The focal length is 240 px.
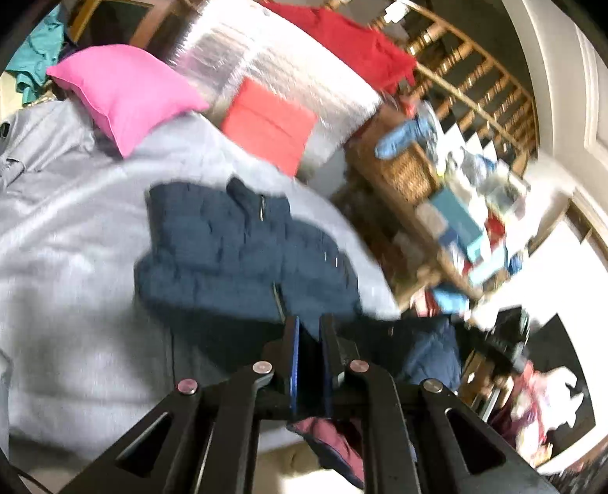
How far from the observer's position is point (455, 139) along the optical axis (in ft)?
4.473

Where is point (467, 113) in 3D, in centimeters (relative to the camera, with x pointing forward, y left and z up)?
(127.0, -120.7, 101.6)

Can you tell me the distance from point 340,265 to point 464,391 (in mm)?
411

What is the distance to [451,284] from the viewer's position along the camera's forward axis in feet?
4.758

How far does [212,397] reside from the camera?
6.4 centimetres

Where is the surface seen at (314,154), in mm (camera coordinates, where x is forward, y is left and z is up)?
(1224, -55, 496)

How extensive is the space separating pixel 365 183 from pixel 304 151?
0.435 meters

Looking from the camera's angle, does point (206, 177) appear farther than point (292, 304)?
Yes

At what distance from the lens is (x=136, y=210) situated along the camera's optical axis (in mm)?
343

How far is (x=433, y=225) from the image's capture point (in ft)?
3.048

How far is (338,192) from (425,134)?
715 millimetres

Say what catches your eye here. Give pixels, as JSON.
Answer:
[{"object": "grey bedsheet", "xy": [72, 233]}]

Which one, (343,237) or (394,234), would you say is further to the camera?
(394,234)

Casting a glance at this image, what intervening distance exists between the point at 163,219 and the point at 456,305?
1655 millimetres

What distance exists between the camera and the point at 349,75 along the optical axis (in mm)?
924

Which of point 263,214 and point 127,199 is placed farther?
point 263,214

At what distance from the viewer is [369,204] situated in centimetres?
143.4

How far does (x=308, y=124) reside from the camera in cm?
104.4
